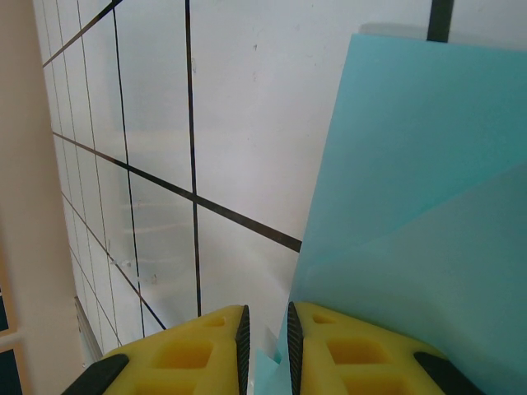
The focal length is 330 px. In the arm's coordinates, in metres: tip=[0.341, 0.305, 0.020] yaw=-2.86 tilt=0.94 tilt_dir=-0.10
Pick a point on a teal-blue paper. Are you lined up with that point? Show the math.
Teal-blue paper: at (414, 247)
Spot straight below the gripper: (301, 307)
Gap right in the image ≈ 0.035 m
Gap up in the image ≈ 0.027 m
Image right, in the arm's axes = (cos(yaw), sin(yaw)) = (cos(-2.86), sin(-2.86)) = (-0.961, -0.278)
Image up, in the arm's axes = (-sin(yaw), cos(yaw)) = (0.278, -0.961)
Move = gap right × image right + gap up × image up = 0.035 × (-0.961, -0.278) + 0.027 × (0.278, -0.961) = (-0.026, -0.036) m
Goal = tip + move = (0.341, 0.305) + (-0.026, -0.036) = (0.315, 0.269) m
Length of the move = √((-0.026)² + (-0.036)²) = 0.044 m
Lined up (within 0.02 m)? 0.044 ≥ 0.02, so no
